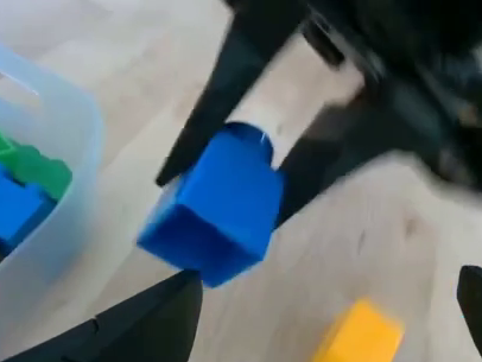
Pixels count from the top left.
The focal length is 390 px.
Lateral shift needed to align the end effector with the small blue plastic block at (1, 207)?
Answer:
0.120 m to the left
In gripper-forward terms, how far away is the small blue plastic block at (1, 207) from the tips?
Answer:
roughly 0.039 m
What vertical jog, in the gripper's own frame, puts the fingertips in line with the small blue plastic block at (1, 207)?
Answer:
0.008 m up
